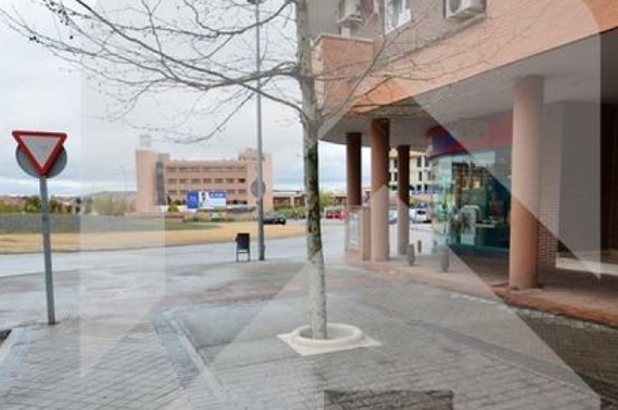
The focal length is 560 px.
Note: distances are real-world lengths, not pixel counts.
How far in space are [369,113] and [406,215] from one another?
445 cm

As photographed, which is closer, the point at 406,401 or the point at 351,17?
the point at 406,401

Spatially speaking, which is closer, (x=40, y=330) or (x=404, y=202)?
(x=40, y=330)

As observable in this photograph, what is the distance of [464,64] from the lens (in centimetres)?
883

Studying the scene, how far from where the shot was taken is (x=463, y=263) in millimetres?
12939

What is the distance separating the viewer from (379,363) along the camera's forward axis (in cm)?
555

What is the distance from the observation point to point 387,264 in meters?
13.6

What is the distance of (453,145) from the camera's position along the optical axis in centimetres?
1524

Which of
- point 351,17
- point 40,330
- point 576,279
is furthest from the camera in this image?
point 351,17

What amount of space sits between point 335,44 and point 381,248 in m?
5.35

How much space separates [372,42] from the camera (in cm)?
1168

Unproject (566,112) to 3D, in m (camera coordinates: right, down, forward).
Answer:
(5.55, -1.97, 11.61)

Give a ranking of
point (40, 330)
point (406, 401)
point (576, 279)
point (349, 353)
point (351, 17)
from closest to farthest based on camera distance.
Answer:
point (406, 401) → point (349, 353) → point (40, 330) → point (576, 279) → point (351, 17)

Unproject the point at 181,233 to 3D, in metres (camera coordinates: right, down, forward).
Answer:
(-8.38, 2.02, 38.81)

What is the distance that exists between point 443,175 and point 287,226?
3519cm

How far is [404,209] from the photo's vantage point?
15799 mm

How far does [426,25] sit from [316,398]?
8.05 m

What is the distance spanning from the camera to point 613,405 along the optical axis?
407cm

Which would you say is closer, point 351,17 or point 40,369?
point 40,369

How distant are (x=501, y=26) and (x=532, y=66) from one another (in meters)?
0.73

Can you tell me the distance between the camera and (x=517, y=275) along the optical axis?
906 cm

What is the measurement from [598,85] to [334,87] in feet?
15.7

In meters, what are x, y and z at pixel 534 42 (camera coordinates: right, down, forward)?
(2.97, -2.11, 7.18)
